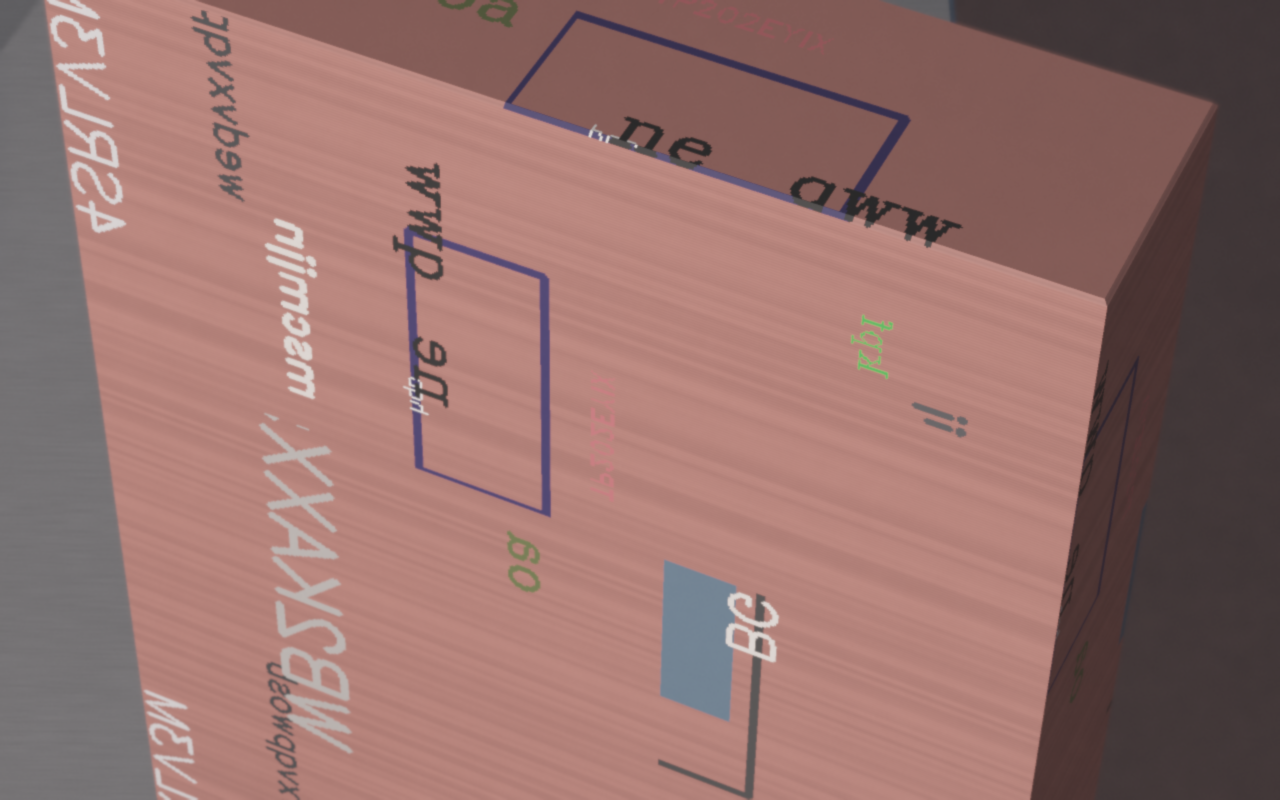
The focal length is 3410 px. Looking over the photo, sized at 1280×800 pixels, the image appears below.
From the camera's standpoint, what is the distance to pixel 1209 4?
222.2 cm

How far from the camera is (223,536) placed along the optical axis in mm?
685

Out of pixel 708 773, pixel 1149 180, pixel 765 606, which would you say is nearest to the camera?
pixel 1149 180

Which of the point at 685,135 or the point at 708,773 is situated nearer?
the point at 685,135

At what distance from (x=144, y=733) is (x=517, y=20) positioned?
0.312 m

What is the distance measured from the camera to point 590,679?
0.661 meters

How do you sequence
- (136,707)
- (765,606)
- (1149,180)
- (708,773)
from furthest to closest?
1. (136,707)
2. (708,773)
3. (765,606)
4. (1149,180)

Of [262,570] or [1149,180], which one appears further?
[262,570]

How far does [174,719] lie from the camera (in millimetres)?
738

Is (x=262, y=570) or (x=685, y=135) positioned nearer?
(x=685, y=135)

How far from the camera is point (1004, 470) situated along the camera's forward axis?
1.872ft

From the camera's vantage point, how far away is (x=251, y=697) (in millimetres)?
719

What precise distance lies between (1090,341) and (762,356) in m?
0.063

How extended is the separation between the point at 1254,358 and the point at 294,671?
4.466 feet

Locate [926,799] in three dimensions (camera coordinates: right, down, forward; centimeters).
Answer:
(5.4, 7.5, 63.9)

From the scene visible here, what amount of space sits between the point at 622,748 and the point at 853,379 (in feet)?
0.423

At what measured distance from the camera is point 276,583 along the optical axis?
0.687 meters

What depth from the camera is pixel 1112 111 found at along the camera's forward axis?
22.33 inches

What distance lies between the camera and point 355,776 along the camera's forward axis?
72.1cm

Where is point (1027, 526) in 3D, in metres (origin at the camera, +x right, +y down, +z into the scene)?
(0.066, 0.021, 0.577)

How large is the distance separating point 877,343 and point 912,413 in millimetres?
15

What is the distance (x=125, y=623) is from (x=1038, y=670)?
0.330 meters

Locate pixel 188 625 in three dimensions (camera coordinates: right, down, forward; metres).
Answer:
(-0.094, 0.047, 0.712)
